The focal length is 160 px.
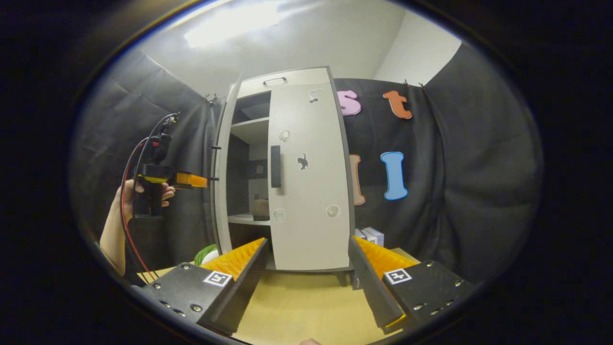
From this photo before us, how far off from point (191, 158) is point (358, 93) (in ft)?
3.927

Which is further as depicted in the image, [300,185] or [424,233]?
[424,233]

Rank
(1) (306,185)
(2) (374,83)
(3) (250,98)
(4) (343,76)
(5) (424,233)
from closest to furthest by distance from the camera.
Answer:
(1) (306,185)
(3) (250,98)
(5) (424,233)
(2) (374,83)
(4) (343,76)

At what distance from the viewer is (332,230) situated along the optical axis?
46.0 cm

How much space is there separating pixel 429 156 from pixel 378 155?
1.259 feet

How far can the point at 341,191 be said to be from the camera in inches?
18.77

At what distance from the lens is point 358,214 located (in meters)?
0.813

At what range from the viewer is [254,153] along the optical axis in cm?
85.5

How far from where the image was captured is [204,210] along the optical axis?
76.7cm

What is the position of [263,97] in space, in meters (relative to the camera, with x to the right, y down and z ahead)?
(-0.215, -0.434, 0.628)

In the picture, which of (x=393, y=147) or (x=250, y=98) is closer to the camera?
(x=250, y=98)

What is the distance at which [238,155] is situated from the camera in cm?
74.4

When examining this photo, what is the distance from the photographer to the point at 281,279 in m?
0.540

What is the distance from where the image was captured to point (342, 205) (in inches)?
18.51

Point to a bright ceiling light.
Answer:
(230, 24)

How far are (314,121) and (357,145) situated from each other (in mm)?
424

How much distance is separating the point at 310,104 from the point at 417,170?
777 millimetres

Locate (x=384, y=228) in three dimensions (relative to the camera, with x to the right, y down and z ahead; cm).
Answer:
(46.1, 35.5, 79.1)
